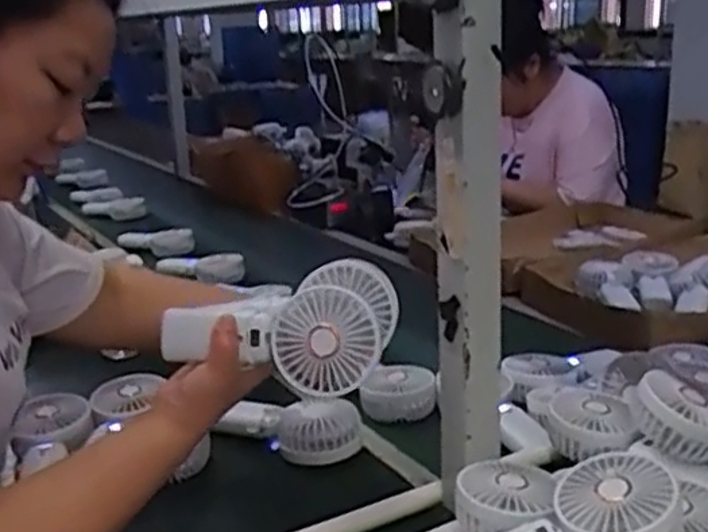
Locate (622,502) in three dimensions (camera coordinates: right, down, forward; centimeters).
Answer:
(19.5, 17.2, 61.1)

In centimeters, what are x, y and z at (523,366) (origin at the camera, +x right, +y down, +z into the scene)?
(21.3, 12.6, 105.3)

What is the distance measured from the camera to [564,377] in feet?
3.340

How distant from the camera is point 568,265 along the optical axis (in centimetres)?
154.8

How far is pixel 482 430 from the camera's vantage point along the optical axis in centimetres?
73.3

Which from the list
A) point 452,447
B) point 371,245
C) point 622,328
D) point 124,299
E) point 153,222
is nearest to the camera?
point 452,447

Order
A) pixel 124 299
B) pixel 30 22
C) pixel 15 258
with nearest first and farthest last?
pixel 30 22 < pixel 15 258 < pixel 124 299

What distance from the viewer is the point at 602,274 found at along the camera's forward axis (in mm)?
1430

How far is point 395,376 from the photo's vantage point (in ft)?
3.338

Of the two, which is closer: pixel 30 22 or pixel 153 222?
pixel 30 22

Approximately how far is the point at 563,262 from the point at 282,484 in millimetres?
855

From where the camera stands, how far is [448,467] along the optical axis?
75.7cm

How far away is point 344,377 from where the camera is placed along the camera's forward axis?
696 millimetres

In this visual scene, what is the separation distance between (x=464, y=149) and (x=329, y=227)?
4.559ft

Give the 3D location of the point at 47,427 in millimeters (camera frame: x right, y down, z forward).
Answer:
(-336, 177, 918)

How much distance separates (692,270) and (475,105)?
2.940 ft

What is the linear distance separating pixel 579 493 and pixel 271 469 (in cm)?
37.4

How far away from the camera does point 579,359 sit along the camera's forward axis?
1114 mm

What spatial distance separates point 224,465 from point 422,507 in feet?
0.794

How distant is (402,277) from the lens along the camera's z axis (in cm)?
165.0

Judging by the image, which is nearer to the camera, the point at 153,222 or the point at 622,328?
the point at 622,328

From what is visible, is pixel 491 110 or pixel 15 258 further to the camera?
pixel 15 258

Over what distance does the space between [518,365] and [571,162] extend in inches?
50.84
